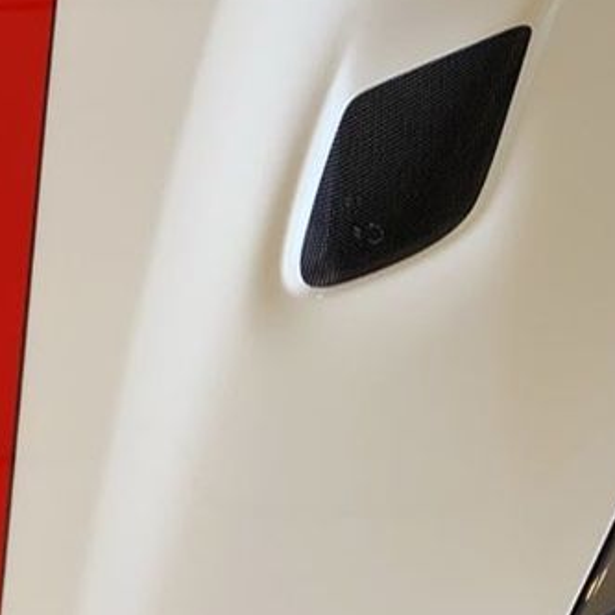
depth of the black mesh vent at (410, 161)
Reply in plain English.
2.62 metres from the camera.
I'm checking: the spot at pixel (527, 32) further than 4 metres from the camera? (Y/N)
N.
At what distance from the camera does the spot at pixel (597, 564) appear? Reply in plain English.
The spot at pixel (597, 564) sits about 2.42 metres away.
Quick check: how far is the black mesh vent at (410, 161) from the spot at pixel (235, 386)? Reply in plain English.
It comes to 0.25 metres.
